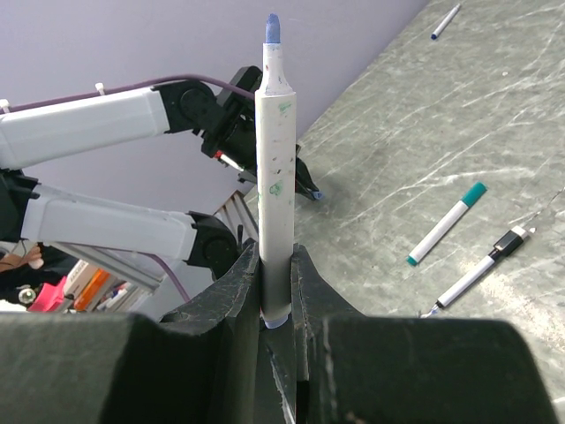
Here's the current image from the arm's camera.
what is distance between the upright pen at column 274, row 177 and the spot at column 59, row 163
Report lengths in inches. Return JSON. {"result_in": 28.3}
Based on this photo, what's the distance between the spot at column 387, row 147 and the spot at column 526, row 132, in inches? Return JSON. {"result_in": 7.7}
What's the camera's distance to the upright pen at column 274, row 177, in inches? Return JSON. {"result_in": 4.5}
